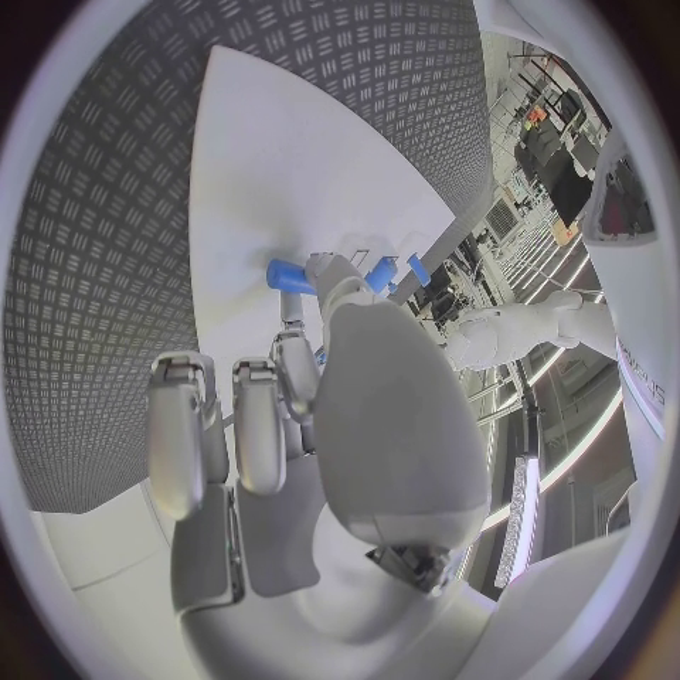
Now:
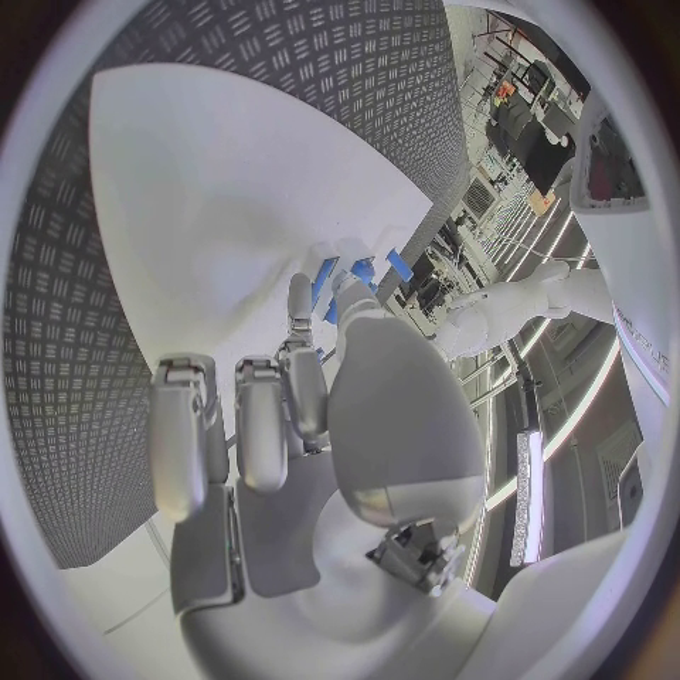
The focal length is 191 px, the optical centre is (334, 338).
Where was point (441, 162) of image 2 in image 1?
[466, 179]
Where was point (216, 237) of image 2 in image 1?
[277, 210]
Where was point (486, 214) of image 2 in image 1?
[508, 236]
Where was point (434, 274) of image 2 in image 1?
[450, 287]
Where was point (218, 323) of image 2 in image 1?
[260, 287]
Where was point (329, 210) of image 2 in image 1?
[366, 207]
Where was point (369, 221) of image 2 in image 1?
[396, 223]
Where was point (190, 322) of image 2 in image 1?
[239, 279]
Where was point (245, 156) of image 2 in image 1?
[312, 151]
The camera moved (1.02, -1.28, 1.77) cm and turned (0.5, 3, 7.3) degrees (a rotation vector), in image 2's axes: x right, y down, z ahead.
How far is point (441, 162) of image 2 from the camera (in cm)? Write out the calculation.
In image 1: (466, 179)
Lens distortion: too large to triangulate
Depth by eye ≈ 17.8 cm
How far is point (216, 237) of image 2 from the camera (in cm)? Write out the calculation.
In image 1: (277, 210)
Lens distortion: too large to triangulate
Depth by eye ≈ 6.8 cm
